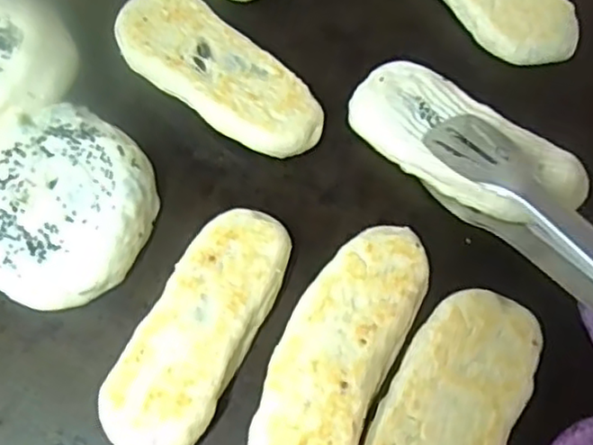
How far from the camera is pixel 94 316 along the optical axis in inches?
15.45

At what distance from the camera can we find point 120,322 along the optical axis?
1.290ft

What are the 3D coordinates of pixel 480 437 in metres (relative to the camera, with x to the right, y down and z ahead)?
(0.095, 0.112, 0.360)

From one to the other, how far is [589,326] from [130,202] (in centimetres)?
27.6

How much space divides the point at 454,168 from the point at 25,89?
0.275 m

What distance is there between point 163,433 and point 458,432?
154 mm

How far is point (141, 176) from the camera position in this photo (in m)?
0.399

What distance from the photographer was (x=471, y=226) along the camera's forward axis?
1.389ft

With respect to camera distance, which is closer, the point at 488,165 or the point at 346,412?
the point at 346,412

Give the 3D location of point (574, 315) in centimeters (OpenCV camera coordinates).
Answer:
(15.8, 5.3, 39.8)

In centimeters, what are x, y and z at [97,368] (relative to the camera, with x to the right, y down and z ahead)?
(-11.5, 8.4, 38.0)

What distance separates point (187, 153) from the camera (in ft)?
1.416

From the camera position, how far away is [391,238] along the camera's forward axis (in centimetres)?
39.3

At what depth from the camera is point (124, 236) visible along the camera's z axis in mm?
385

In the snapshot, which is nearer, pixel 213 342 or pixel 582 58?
pixel 213 342

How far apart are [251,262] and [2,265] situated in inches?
5.66

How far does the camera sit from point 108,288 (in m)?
0.391

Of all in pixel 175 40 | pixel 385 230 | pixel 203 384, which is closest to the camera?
pixel 203 384

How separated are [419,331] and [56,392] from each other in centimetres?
20.9

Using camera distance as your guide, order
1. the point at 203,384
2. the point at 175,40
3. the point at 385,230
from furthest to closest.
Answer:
the point at 175,40 → the point at 385,230 → the point at 203,384

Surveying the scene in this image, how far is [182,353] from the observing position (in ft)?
1.198

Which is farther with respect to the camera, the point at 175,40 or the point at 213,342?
the point at 175,40

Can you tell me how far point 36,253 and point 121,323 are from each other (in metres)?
0.065
